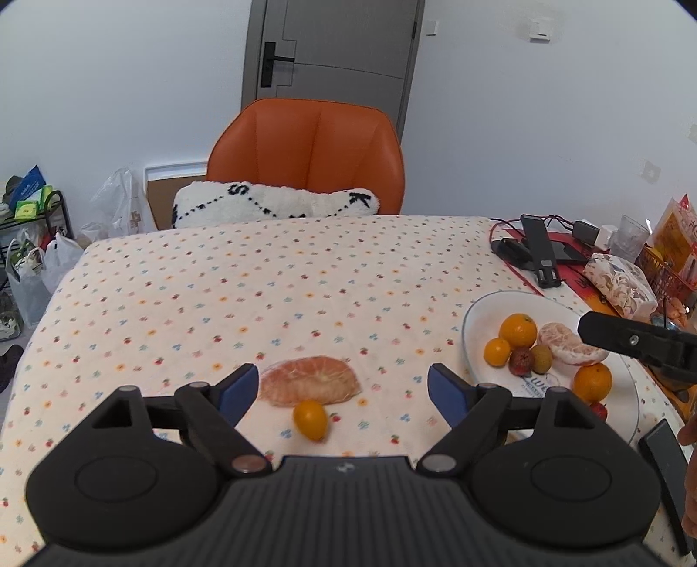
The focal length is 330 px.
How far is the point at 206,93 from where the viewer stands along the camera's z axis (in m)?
1.218

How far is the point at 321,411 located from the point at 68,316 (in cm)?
28.5

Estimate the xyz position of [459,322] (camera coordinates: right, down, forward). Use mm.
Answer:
(121, 32, 328)

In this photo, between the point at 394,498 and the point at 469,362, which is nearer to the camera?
the point at 394,498

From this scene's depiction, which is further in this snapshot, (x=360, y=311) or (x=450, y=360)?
(x=360, y=311)

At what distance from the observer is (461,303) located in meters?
0.357

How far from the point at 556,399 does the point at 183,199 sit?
2.525 feet

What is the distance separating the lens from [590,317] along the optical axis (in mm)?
152

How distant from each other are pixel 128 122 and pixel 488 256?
1.605 m

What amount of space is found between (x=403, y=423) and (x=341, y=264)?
0.215m

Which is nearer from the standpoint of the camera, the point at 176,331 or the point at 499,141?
the point at 176,331

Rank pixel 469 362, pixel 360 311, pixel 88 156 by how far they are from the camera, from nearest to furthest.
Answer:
1. pixel 469 362
2. pixel 360 311
3. pixel 88 156

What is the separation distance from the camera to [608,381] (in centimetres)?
22.0

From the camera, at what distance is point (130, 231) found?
120.1 centimetres

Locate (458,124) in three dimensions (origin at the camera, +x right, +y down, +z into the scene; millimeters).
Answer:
(504, -748, 1249)

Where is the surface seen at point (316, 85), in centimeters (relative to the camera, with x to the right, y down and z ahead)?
(-14.3, -102.0, 136.8)

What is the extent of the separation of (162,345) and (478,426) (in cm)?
26.4

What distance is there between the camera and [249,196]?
0.672m

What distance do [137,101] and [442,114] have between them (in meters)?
1.453

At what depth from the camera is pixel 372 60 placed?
1365 millimetres

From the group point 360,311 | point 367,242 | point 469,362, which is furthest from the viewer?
point 367,242

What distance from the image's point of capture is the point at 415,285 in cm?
37.4

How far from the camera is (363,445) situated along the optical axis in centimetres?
20.8
